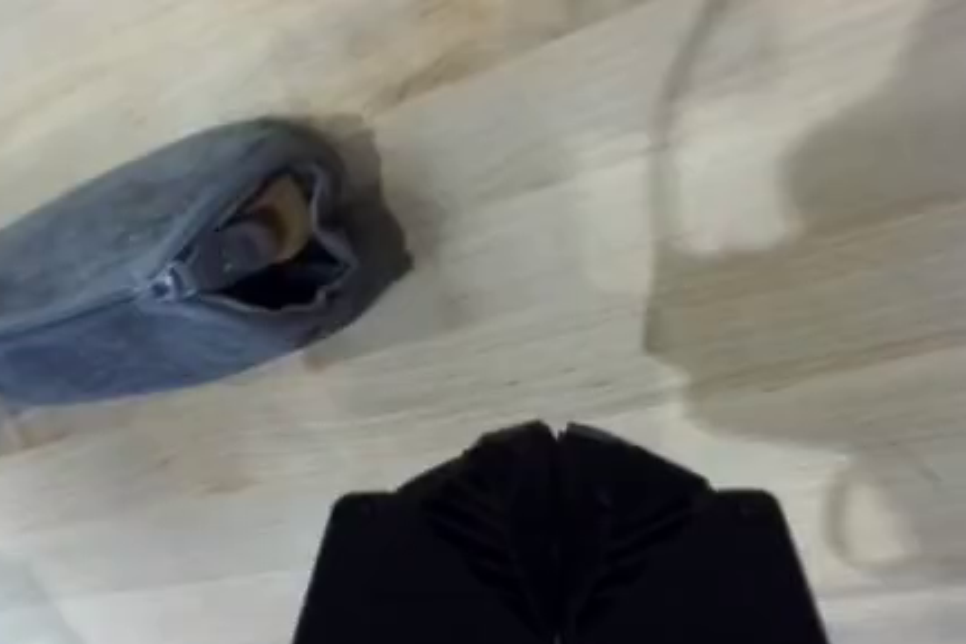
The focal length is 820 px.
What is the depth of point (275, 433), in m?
0.379
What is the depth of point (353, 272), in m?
0.304
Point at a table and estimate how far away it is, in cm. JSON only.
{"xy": [942, 335], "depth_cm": 27.1}
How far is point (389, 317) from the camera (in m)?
0.339
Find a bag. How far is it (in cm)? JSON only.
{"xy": [117, 281], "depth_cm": 27.3}
